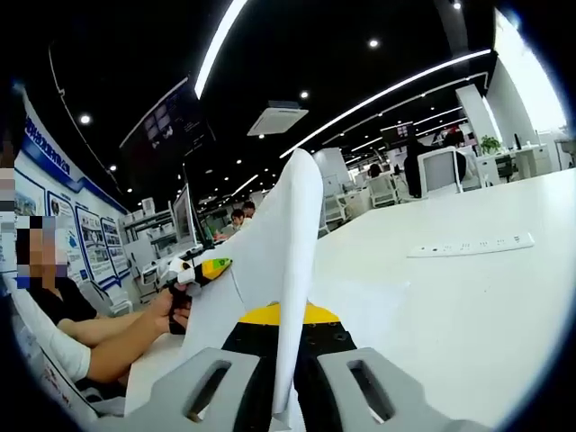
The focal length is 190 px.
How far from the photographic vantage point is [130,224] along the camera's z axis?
140.29 inches

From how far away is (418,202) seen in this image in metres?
0.759

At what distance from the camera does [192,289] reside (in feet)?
0.855

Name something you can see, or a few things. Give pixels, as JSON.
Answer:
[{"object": "white power strip", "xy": [468, 244]}, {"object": "table", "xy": [486, 306]}]

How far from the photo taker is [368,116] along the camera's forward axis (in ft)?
14.998

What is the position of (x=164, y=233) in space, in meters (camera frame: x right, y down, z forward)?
(-3.191, 0.383, 4.126)

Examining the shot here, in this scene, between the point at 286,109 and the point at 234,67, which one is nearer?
the point at 234,67

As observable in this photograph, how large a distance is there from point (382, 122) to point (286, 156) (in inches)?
136.83

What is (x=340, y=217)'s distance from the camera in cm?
331.1

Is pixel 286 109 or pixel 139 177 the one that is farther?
pixel 286 109

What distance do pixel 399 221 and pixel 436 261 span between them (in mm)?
363

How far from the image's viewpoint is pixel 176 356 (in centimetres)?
21.9

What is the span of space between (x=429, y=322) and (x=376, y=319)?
0.076 m

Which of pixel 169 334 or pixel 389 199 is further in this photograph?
pixel 389 199

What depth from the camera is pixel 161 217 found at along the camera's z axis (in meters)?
4.212

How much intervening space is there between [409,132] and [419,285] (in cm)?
296.5

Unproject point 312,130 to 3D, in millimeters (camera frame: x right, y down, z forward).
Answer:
(655, -2373, 4658)

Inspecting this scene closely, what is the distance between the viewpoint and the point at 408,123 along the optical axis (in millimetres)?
2205
